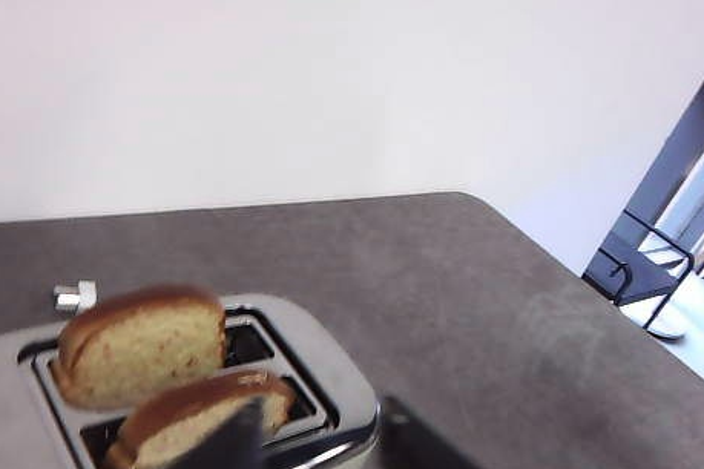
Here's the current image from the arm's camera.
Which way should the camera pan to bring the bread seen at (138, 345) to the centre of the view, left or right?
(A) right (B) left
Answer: (B) left
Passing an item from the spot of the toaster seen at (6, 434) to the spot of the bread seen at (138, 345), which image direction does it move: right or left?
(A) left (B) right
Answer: (B) right
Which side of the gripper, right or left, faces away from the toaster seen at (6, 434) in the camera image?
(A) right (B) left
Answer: (A) right
